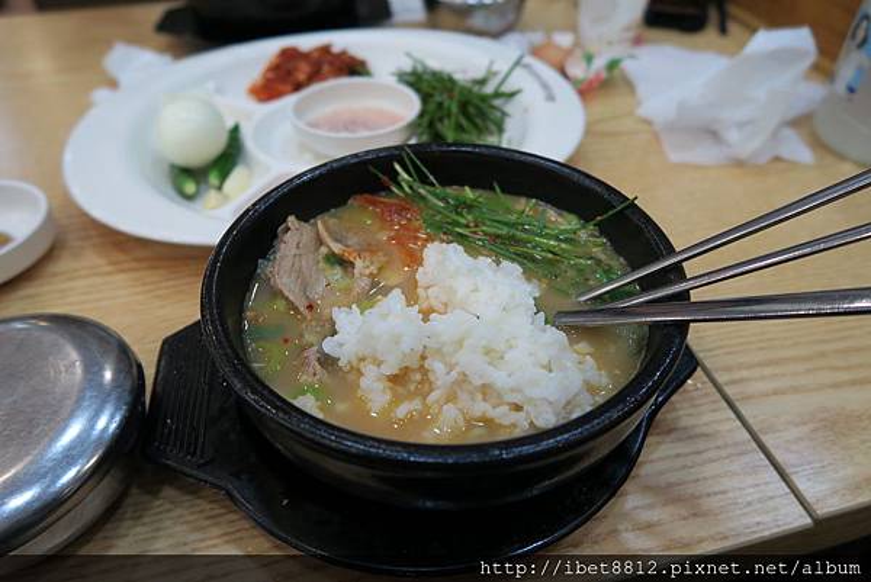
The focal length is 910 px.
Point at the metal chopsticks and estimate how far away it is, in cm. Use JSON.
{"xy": [743, 230], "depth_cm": 30.4}
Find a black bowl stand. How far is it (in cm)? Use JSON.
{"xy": [344, 518], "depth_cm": 30.9}
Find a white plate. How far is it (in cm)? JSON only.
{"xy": [277, 156], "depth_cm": 53.8}
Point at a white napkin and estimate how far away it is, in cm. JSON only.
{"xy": [729, 97], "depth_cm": 53.4}
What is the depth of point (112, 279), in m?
0.443
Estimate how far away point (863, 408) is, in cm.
37.1
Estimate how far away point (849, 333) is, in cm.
40.6
